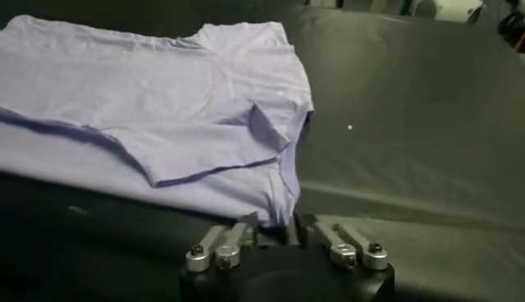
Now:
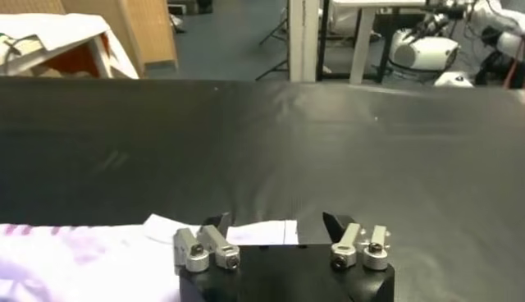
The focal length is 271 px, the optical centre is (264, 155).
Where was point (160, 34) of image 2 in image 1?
out of view
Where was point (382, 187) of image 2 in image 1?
[376, 79]
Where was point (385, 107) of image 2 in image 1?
[390, 31]
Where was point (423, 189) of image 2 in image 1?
[405, 83]
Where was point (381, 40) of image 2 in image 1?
out of view
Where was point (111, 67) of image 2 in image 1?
out of view
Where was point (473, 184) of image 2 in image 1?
[442, 84]
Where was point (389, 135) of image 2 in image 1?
[388, 50]
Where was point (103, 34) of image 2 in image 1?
out of view
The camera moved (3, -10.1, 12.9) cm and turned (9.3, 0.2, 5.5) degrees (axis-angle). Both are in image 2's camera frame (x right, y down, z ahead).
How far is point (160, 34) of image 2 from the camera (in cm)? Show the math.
In image 1: out of view, so can't triangulate
Depth ≈ 243.4 cm
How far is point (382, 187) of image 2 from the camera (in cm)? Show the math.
In image 1: (376, 79)
Lens distortion: small
Without the rotation = (376, 79) rotated by (-9.3, -0.2, -5.5) degrees = (366, 115)
Shift in y = 115 - 187 = -72 px
Pixels from centre = 115 - 155 = -40 px
Depth = (focal length · move down - pixels from centre · move ahead) / shift = (271 · (-10.1) - (-40) · 12.9) / (-72) = (-2737.1 - (-516)) / (-72) = -2221.1 / (-72) = 30.8 cm
